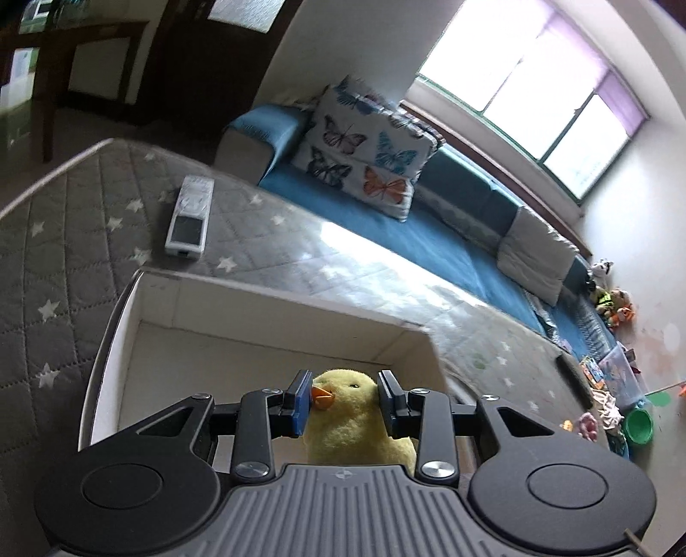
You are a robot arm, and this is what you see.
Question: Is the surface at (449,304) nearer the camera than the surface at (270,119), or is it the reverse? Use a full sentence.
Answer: Of the surface at (270,119) and the surface at (449,304), the one nearer the lens is the surface at (449,304).

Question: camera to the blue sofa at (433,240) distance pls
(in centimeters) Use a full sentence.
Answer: The blue sofa at (433,240) appears at a camera distance of 154.2 centimetres.

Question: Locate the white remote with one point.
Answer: (189,219)

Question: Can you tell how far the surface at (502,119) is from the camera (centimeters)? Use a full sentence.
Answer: The estimated depth of the surface at (502,119) from the camera is 210.1 centimetres.

